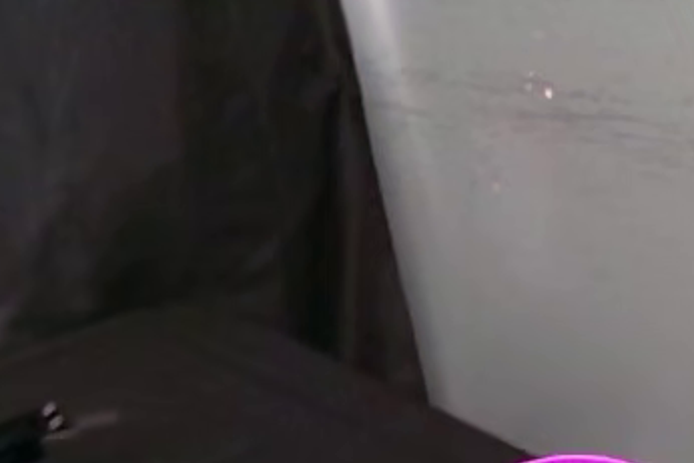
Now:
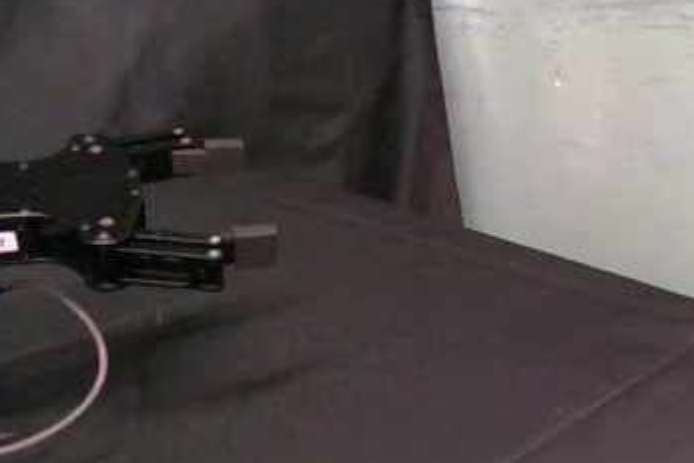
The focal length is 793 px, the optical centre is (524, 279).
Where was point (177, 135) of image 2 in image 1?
[48, 416]
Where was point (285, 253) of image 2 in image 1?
[206, 435]
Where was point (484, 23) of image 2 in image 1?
[421, 122]
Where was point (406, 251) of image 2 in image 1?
[329, 427]
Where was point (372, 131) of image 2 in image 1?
[310, 245]
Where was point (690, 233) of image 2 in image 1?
[635, 342]
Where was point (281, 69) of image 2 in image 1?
[209, 199]
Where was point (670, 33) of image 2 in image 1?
[602, 148]
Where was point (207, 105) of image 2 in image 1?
[131, 246]
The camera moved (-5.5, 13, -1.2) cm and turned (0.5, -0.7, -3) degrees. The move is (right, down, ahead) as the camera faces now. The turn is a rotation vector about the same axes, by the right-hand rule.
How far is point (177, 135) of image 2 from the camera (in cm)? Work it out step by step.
In image 1: (48, 416)
Lens distortion: small
Corrected for the turn = (48, 416) rotated by (-0.5, 0.7, 3) degrees = (54, 397)
Parallax in y = 397 - 135 = 262 px
Pixels from centre = 397 - 279 = 118 px
Depth = (focal length * move down - pixels from centre * move ahead) / parallax = (793 * 13 - 118 * (-1.2)) / 262 = (10309 - (-141.6)) / 262 = 10450.6 / 262 = 39.9 cm
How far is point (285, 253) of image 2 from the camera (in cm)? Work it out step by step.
In image 1: (206, 435)
Lens distortion: small
Corrected for the turn = (206, 435) rotated by (-0.5, 0.7, 3) degrees = (209, 425)
Parallax in y = 425 - 253 = 172 px
Pixels from centre = 425 - 279 = 146 px
Depth = (focal length * move down - pixels from centre * move ahead) / parallax = (793 * 13 - 146 * (-1.2)) / 172 = (10309 - (-175.2)) / 172 = 10484.2 / 172 = 61.0 cm
